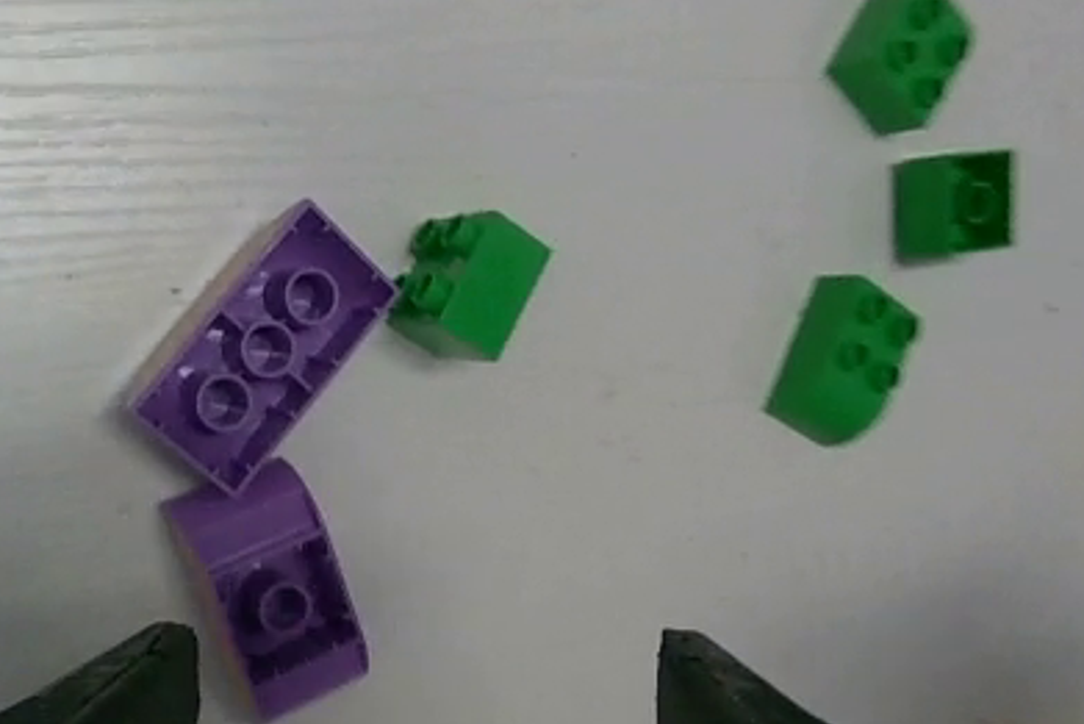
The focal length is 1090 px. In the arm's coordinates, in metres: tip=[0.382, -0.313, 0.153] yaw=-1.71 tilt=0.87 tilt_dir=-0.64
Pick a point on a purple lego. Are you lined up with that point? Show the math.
Purple lego: pixel (264, 339)
Where the gripper would land if it went straight down: (188, 533)
Gap right in the image ≈ 0.020 m
Gap up in the image ≈ 0.044 m
Image right, in the arm's axes = (cos(yaw), sin(yaw)) = (cos(-1.71), sin(-1.71)) = (-0.139, -0.990)
Image up, in the arm's axes = (-sin(yaw), cos(yaw)) = (0.990, -0.139)
Move = gap right · image right + gap up · image up = 0.020 · (-0.139, -0.990) + 0.044 · (0.990, -0.139) = (0.041, -0.026) m
Target = tip + move = (0.382, -0.313) + (0.041, -0.026) = (0.423, -0.339) m
Distance to move = √(0.041² + (-0.026)²) = 0.049 m
Lined up (within 0.02 m)? 0.049 ≥ 0.02, so no
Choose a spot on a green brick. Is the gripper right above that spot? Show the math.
Green brick: pixel (905, 45)
Where the gripper would land if it went straight down: (188, 533)
Gap right in the image ≈ 0.221 m
Gap up in the image ≈ 0.134 m
Image right, in the arm's axes = (cos(yaw), sin(yaw)) = (cos(-1.71), sin(-1.71)) = (-0.139, -0.990)
Image up, in the arm's axes = (-sin(yaw), cos(yaw)) = (0.990, -0.139)
Move = gap right · image right + gap up · image up = 0.221 · (-0.139, -0.990) + 0.134 · (0.990, -0.139) = (0.102, -0.237) m
Target = tip + move = (0.382, -0.313) + (0.102, -0.237) = (0.484, -0.550) m
Distance to move = √(0.102² + (-0.237)²) = 0.258 m
Lined up (within 0.02 m)? 0.258 ≥ 0.02, so no
